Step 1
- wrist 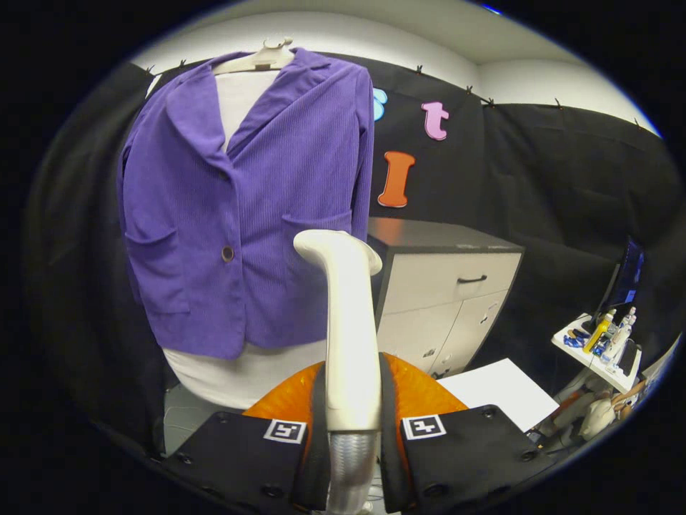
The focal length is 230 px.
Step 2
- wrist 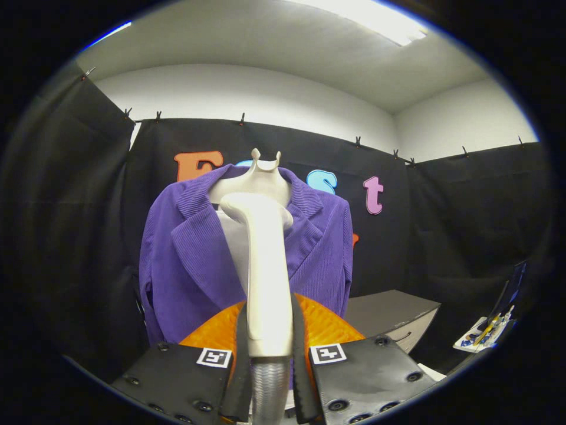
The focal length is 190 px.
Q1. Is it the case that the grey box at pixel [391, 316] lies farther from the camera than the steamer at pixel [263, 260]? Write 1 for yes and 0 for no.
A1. 1

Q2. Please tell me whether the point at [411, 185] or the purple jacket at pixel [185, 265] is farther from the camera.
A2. The point at [411, 185].

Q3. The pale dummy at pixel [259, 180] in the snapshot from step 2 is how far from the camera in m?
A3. 0.391 meters.

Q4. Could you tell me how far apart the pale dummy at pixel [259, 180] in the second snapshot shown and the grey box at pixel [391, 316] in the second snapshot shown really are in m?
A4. 0.720 meters.

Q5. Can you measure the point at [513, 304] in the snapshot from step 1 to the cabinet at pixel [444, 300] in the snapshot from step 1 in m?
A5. 0.970 meters.

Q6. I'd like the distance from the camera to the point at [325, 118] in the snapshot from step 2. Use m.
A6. 1.903 meters.

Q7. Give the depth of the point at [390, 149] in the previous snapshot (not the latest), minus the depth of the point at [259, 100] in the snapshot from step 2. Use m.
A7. -0.675 meters.

